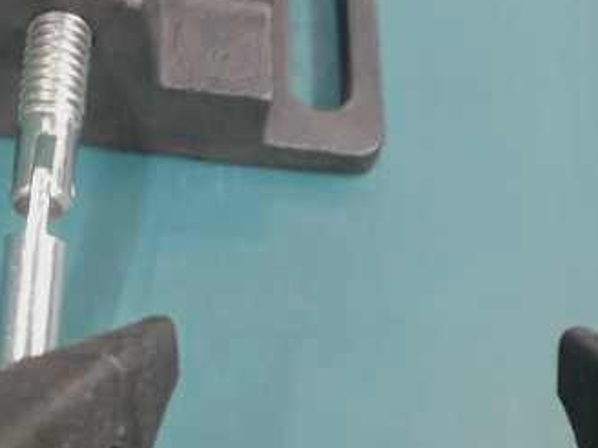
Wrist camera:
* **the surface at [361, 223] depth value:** 0.30 m
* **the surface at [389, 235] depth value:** 0.30 m
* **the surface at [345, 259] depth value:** 0.29 m
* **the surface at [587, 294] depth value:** 0.30 m
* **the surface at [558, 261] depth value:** 0.31 m
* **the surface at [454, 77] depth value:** 0.33 m
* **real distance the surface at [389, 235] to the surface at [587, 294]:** 0.06 m
